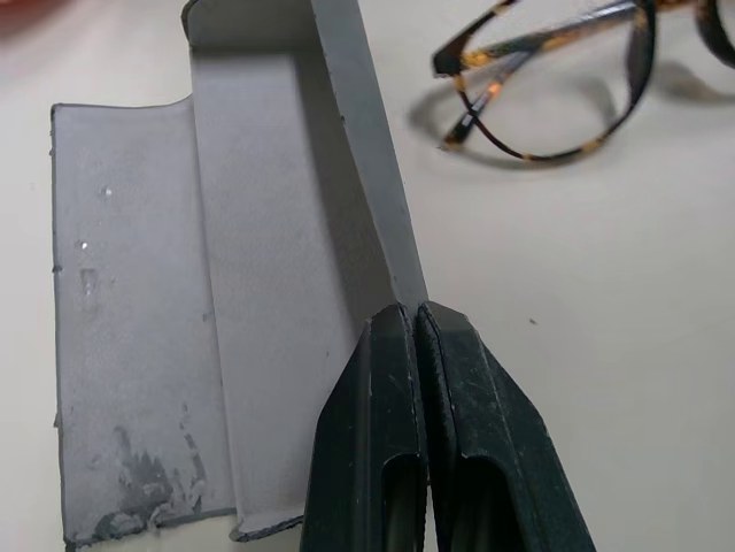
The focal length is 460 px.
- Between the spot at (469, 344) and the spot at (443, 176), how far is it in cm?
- 8.7 cm
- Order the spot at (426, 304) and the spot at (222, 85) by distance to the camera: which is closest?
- The spot at (426, 304)
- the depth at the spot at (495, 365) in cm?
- 7.2 cm
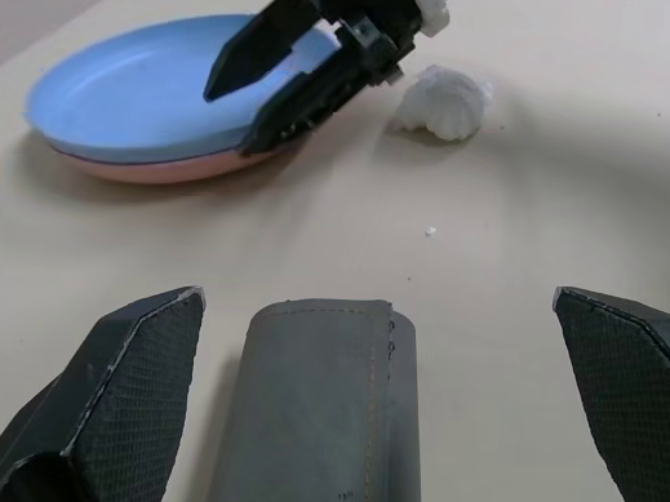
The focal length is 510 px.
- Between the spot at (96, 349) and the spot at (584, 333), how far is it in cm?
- 8.1 cm
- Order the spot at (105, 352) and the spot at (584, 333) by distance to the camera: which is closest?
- The spot at (105, 352)
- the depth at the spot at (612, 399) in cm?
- 8.2 cm
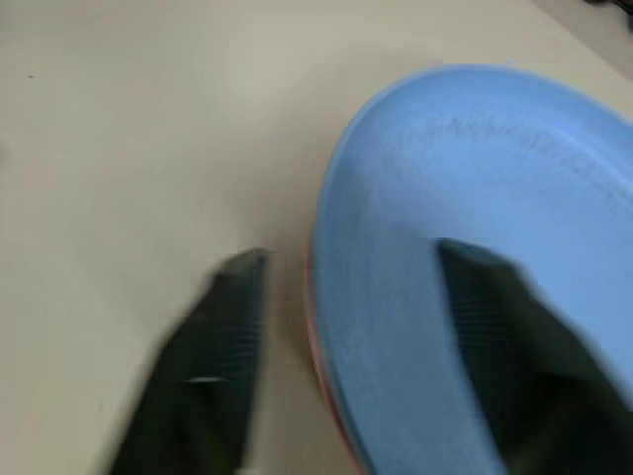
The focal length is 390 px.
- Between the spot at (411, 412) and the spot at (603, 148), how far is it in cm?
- 17.0 cm
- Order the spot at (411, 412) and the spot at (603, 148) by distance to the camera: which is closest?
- The spot at (411, 412)
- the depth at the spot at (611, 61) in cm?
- 31.8 cm
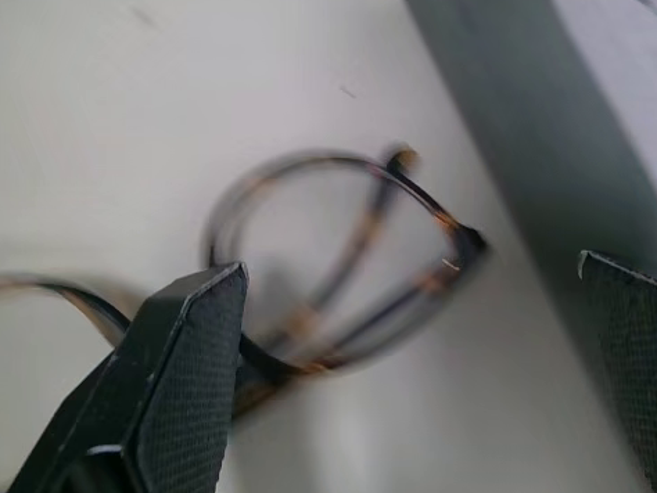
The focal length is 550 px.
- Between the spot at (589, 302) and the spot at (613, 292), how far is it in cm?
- 0.9 cm
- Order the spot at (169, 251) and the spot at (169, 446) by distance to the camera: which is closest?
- The spot at (169, 446)
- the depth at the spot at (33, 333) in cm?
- 11.5 cm
